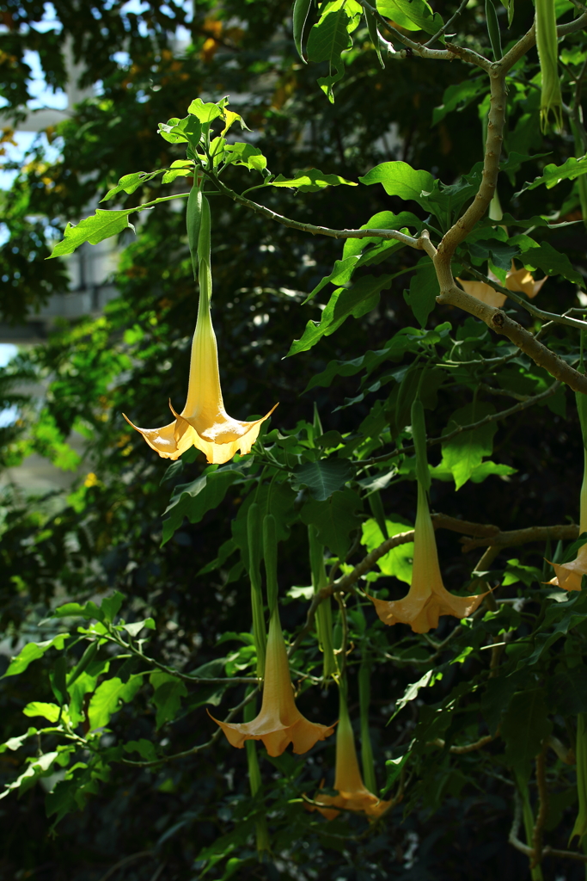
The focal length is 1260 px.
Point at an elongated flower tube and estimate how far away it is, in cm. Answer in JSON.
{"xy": [204, 391], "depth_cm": 114.1}
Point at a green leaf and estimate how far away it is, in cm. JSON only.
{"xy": [342, 310], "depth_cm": 130.3}
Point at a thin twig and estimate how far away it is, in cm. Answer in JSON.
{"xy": [541, 808], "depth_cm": 153.8}
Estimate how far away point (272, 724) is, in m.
1.259
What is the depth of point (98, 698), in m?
1.638
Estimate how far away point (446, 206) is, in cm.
127.8
